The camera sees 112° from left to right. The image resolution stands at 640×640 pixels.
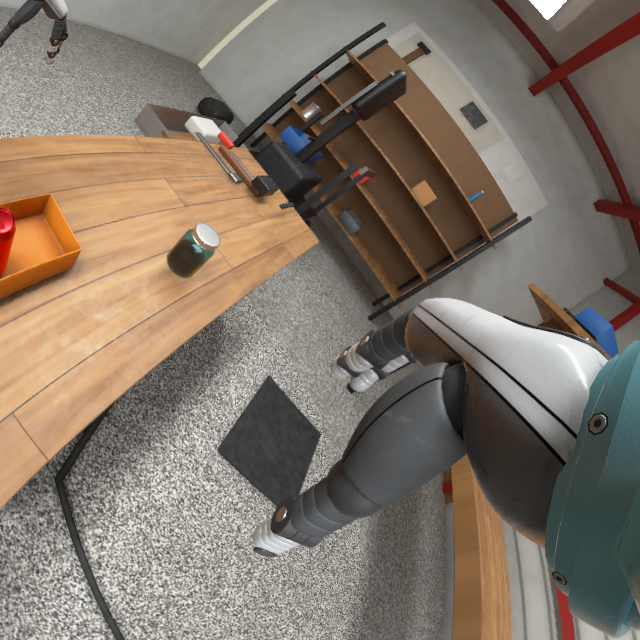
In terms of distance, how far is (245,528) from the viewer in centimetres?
139.5

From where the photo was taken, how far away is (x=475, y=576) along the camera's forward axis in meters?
0.808

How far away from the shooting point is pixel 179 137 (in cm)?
247.3

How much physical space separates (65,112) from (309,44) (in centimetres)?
426.3

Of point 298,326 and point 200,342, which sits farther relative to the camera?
point 298,326

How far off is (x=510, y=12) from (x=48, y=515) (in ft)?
20.577

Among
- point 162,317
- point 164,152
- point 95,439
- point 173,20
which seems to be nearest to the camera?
point 162,317

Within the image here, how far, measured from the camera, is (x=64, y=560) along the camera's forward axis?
0.674 metres

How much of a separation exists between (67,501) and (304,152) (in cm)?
331.1

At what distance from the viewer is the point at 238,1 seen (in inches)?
144.05

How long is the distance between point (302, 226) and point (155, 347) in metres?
1.254

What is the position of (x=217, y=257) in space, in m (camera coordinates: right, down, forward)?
(-0.313, -0.191, 0.950)

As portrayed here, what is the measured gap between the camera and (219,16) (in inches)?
149.73

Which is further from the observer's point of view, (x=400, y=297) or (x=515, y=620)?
(x=400, y=297)

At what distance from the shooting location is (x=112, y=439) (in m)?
1.127

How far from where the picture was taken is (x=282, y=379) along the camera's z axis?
2.321 meters

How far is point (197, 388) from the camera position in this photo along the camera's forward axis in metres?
1.668

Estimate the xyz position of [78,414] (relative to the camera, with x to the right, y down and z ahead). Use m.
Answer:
(-0.390, 0.153, 0.411)

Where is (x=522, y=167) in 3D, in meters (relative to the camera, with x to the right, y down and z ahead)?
(3.213, -2.420, 4.093)

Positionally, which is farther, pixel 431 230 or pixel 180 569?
pixel 431 230

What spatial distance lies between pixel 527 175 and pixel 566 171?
0.779 meters

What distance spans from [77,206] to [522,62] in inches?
240.12

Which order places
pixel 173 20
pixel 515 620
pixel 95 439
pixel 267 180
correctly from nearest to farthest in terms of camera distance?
pixel 95 439 → pixel 267 180 → pixel 515 620 → pixel 173 20
